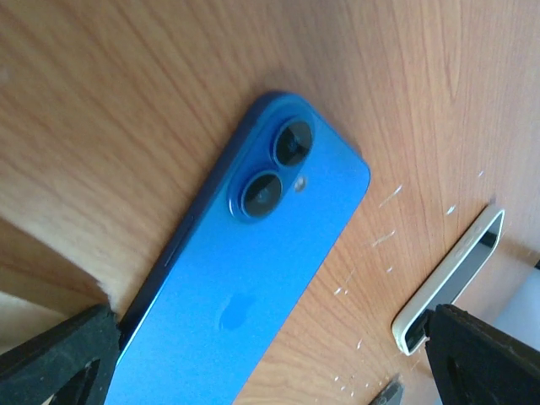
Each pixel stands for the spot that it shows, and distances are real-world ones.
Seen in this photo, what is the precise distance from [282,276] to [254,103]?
0.223 ft

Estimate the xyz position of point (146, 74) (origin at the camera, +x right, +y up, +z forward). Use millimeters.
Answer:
(-27, 29, 74)

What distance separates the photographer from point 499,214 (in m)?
0.292

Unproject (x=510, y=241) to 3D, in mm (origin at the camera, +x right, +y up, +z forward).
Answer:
(338, -53, 453)

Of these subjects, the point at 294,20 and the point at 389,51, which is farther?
the point at 389,51

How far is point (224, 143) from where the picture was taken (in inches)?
3.74

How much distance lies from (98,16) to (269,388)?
0.188 metres

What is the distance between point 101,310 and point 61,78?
0.058 meters

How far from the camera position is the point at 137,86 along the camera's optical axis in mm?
74

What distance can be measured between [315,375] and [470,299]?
1.121ft

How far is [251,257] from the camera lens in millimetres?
114

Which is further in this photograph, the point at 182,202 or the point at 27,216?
the point at 182,202

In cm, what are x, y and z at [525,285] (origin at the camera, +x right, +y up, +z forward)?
(64.5, -20.5, 81.7)

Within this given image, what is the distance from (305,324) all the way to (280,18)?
0.146 metres

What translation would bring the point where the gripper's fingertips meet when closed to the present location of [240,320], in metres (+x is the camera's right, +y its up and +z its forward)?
(-0.012, -0.010, 0.031)

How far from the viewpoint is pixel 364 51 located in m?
0.114

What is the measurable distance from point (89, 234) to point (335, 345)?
18.3 cm

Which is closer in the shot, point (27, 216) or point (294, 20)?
point (27, 216)

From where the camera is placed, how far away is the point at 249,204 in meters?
0.099

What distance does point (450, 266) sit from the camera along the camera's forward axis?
0.273m

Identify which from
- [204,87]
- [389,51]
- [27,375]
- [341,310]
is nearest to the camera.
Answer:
[27,375]

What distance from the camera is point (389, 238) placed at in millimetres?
196

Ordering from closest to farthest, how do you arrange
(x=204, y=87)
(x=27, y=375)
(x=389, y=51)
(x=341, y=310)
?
(x=27, y=375) < (x=204, y=87) < (x=389, y=51) < (x=341, y=310)

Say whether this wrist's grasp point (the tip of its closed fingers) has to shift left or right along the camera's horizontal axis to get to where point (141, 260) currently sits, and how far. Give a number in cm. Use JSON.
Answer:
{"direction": "left", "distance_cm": 3.8}

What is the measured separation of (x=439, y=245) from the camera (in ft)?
0.855

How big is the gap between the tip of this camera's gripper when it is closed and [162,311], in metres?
0.034

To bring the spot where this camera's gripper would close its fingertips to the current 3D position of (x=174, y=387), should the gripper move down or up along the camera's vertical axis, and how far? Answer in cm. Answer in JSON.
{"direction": "down", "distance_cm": 3.2}
